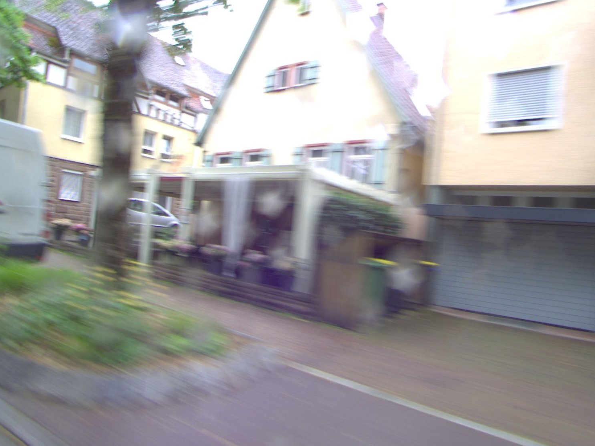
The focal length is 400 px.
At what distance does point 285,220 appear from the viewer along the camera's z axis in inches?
478

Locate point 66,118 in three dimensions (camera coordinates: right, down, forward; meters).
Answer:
(-10.03, -4.38, 17.29)

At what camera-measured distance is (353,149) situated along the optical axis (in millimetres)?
11740

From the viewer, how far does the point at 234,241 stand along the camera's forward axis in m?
8.01

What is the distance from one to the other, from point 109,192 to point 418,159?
9577 millimetres

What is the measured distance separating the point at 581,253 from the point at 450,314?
297 cm

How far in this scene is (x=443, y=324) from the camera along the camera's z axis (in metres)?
7.57

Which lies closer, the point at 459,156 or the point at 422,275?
the point at 422,275

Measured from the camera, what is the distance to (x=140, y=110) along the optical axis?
472 cm

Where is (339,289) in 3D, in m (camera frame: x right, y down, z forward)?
(0.67, 1.03, 6.31)

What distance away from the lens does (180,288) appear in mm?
7947

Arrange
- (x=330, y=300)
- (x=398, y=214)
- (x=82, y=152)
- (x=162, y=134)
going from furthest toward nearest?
(x=162, y=134) → (x=82, y=152) → (x=398, y=214) → (x=330, y=300)

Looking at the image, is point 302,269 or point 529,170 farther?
point 529,170

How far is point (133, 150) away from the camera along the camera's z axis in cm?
451

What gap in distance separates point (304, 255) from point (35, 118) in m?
14.7

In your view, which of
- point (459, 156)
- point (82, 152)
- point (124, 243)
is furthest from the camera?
point (82, 152)

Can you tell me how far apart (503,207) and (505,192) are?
35 cm

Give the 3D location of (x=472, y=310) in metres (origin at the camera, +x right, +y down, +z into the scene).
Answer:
(4.23, 2.05, 9.55)

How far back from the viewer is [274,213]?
12461 mm

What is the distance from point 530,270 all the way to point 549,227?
3.28ft

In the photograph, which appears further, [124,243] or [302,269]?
[302,269]

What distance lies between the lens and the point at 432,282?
390 inches

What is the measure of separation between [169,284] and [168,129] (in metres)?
14.6
